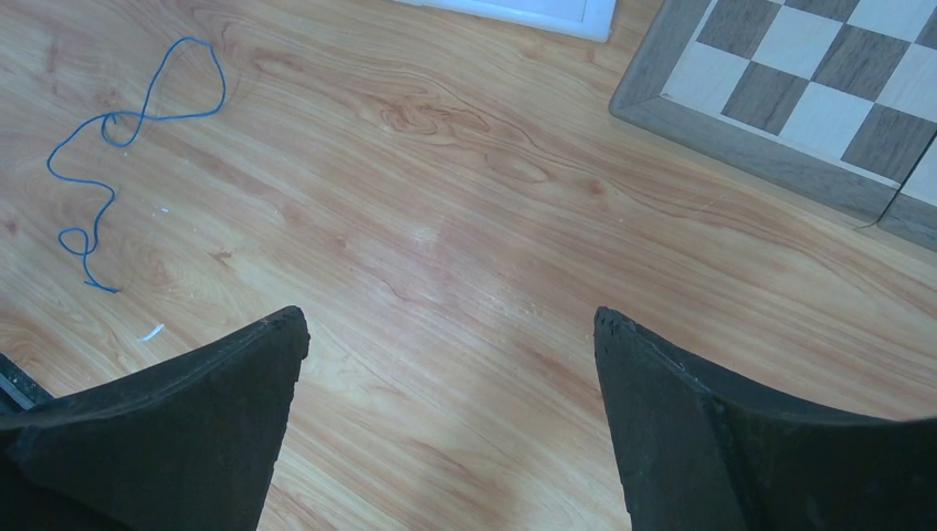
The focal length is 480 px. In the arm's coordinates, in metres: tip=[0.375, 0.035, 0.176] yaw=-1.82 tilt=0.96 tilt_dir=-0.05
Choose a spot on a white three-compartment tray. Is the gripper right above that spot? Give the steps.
White three-compartment tray: pixel (574, 24)
Where the gripper would land: (526, 305)
Error right in the picture ≈ 0.035 m
Error up in the picture ≈ 0.158 m
Picture right, in the arm's axes = (cos(yaw), sin(yaw)) = (cos(-1.82), sin(-1.82)) = (-0.247, -0.969)
Picture up, in the arm's axes = (-sin(yaw), cos(yaw)) = (0.969, -0.247)
Move = error right × picture right + error up × picture up = 0.035 × (-0.247, -0.969) + 0.158 × (0.969, -0.247) = (0.144, -0.073) m
New position = tip + move = (0.375, 0.035) + (0.144, -0.073) = (0.519, -0.038) m
Distance to move = √(0.144² + (-0.073)²) = 0.161 m
Lined up (within 0.02 m)? 0.161 ≥ 0.02, so no
